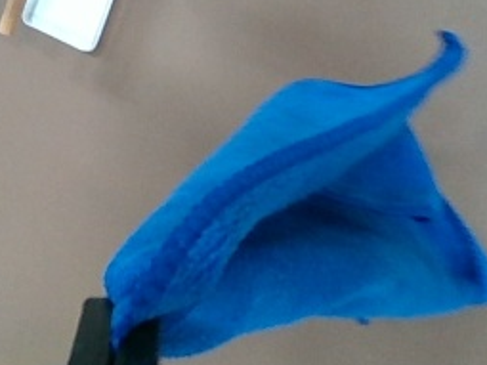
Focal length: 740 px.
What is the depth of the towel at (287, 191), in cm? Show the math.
Real span ≈ 5.5 cm
Endpoints: (270, 99), (312, 318)
Apparent span = √((312 − 270)² + (318 − 99)²) = 223 px
Depth = focal length × real span ÷ apparent span = 740 × 5.5 ÷ 223 = 18.3 cm
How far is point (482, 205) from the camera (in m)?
0.543
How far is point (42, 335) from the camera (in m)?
0.758
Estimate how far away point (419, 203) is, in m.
0.197
